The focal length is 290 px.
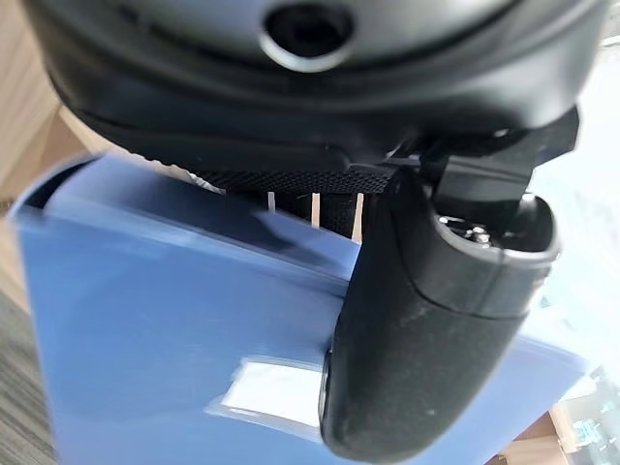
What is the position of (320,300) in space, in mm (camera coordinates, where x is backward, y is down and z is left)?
(-101, 19, 1)

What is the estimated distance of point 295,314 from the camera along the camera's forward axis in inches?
4.12

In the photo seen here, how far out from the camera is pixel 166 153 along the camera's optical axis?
0.061 m

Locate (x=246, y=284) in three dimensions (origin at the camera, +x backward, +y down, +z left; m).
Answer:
(-0.097, 0.013, 0.026)

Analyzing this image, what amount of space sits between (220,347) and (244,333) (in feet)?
0.042

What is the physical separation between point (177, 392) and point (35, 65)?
0.374 meters

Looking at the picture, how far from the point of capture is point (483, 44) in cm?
4.0

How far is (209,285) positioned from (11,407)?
0.727 meters

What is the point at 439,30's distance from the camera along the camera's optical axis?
0.039 metres

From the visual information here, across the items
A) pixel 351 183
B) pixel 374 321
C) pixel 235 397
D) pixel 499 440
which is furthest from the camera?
pixel 499 440

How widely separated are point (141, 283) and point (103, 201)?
28 millimetres

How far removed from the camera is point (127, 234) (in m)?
0.088

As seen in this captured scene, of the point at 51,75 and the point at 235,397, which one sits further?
the point at 235,397

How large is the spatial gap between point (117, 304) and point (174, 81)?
0.087 m

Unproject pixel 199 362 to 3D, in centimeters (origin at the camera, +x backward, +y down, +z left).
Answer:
(-11.8, 4.7, 5.0)

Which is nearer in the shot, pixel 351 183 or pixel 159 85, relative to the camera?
pixel 159 85

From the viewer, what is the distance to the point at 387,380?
65 millimetres

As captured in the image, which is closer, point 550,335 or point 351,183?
point 351,183

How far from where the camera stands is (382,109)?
0.048 meters

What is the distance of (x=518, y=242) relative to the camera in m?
0.056

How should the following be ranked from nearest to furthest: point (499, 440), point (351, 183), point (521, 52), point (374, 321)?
point (521, 52) → point (374, 321) → point (351, 183) → point (499, 440)

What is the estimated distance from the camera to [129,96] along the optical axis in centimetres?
4.8
